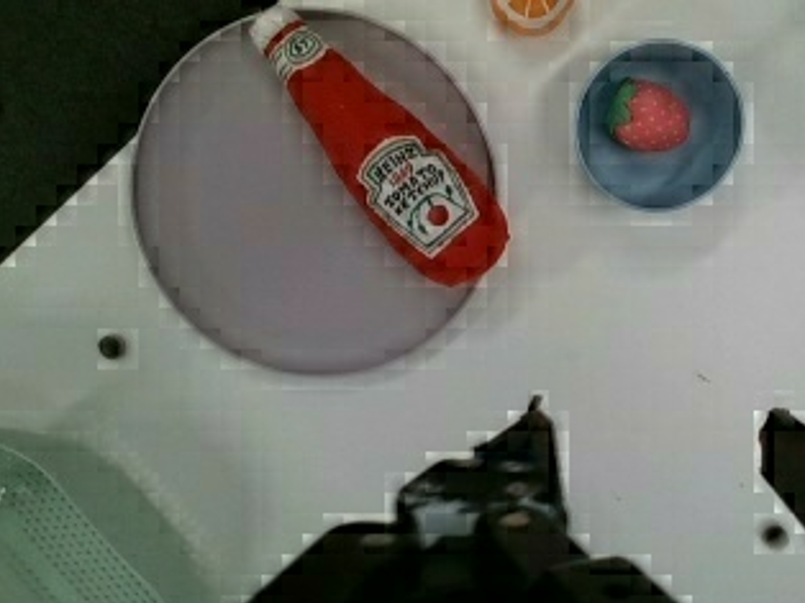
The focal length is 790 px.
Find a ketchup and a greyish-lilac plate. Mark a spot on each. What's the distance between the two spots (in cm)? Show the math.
Ketchup: at (390, 165), depth ≈ 49.1 cm
Greyish-lilac plate: at (249, 242), depth ≈ 53.9 cm
Offset in the image plane ≈ 11.2 cm
Depth offset = 53.9 − 49.1 = 4.8 cm
Total distance = √(offset in the image plane² + depth offset²) = √(11.2² + 4.8²) = 12.2 cm
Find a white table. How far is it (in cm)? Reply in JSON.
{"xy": [724, 309], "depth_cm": 56.1}
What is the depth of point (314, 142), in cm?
53.8
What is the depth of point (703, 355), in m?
0.559
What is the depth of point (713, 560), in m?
0.549
